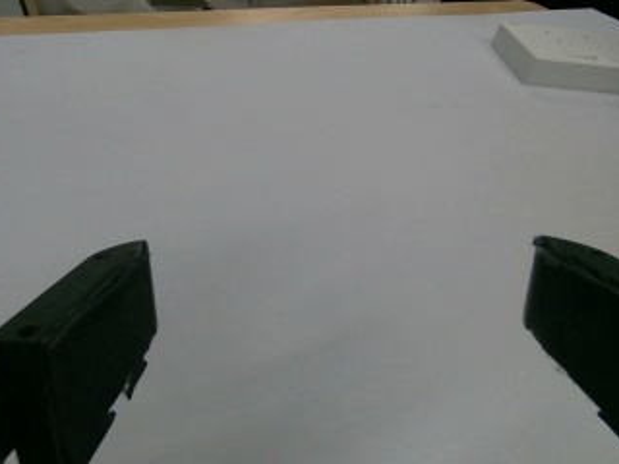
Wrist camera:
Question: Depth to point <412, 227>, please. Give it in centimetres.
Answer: 23.4

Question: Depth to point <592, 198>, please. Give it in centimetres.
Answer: 27.9

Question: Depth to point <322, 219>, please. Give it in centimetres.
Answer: 22.8

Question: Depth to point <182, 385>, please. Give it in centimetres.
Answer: 15.5

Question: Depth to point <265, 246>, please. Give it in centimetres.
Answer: 20.9

